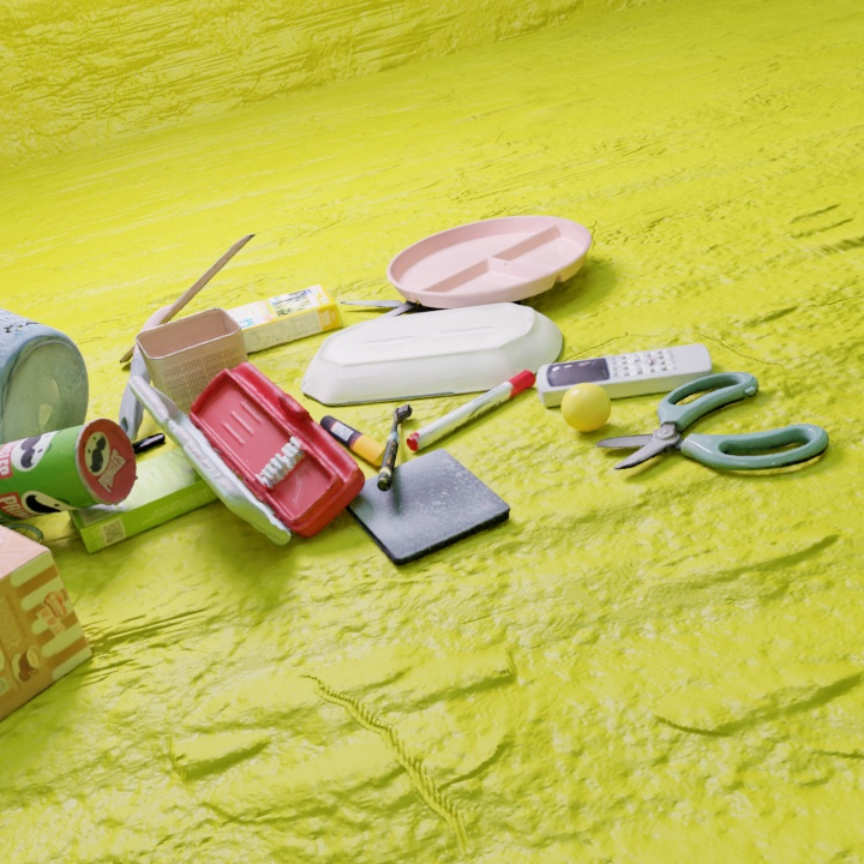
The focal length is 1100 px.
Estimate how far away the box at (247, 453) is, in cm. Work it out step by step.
Edge pixels: (134, 369), (302, 536)
Physical span parallel to the image plane: about 19.1 cm
Apparent span = sqrt((302 - 134)^2 + (536 - 369)^2) = 237 px
Distance = focal length * physical span / apparent span = 1100 * 19.1 / 237 = 88.6 cm
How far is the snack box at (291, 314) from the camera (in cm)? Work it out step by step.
Edge pixels: (242, 332), (337, 304)
Physical span parallel to the image plane: about 11.5 cm
Apparent span = sqrt((337 - 242)^2 + (332 - 304)^2) = 99 px
Distance = focal length * physical span / apparent span = 1100 * 11.5 / 99 = 127.8 cm
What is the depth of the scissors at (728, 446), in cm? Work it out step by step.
Edge pixels: (599, 442), (829, 441)
Physical span parallel to the image plane: about 18.1 cm
Apparent span = sqrt((829 - 599)^2 + (442 - 441)^2) = 230 px
Distance = focal length * physical span / apparent span = 1100 * 18.1 / 230 = 86.6 cm
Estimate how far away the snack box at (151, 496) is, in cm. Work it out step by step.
Edge pixels: (74, 528), (193, 468)
Physical span parallel to the image plane: about 11.6 cm
Apparent span = sqrt((193 - 74)^2 + (528 - 468)^2) = 133 px
Distance = focal length * physical span / apparent span = 1100 * 11.6 / 133 = 95.9 cm
